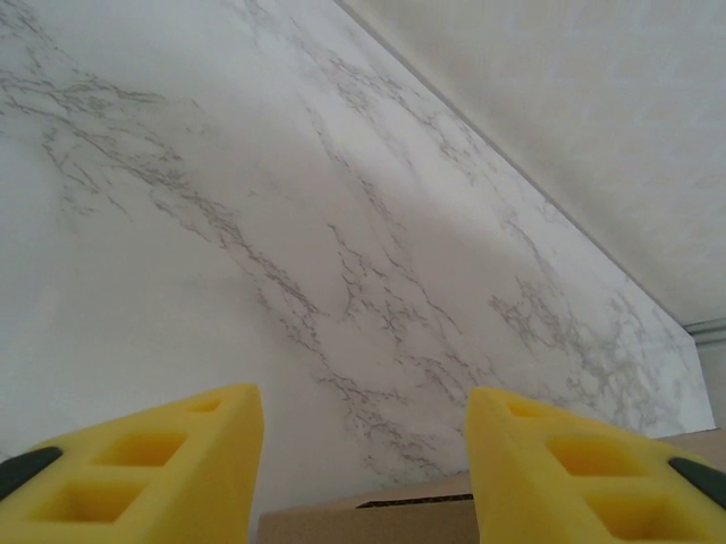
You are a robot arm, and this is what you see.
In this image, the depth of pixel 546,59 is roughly 0.38 m.
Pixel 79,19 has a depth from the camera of 0.19 m.
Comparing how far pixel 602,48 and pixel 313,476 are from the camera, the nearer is pixel 313,476.
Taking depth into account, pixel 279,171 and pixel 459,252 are 0.16 m apart.
